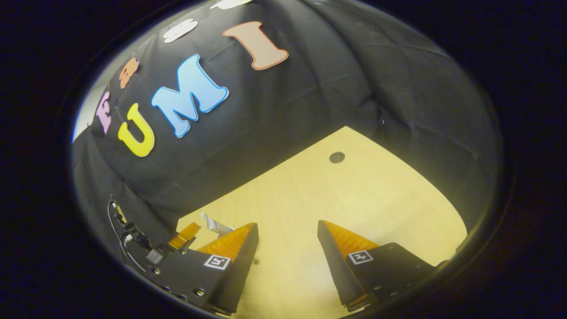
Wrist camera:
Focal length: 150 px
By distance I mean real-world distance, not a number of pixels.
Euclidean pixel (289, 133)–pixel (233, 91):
29.8 cm
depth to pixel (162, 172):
62.8 cm
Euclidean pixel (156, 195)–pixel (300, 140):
99.3 cm
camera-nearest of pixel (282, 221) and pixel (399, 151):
Pixel (282, 221)
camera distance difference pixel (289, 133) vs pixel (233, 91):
13.4 cm
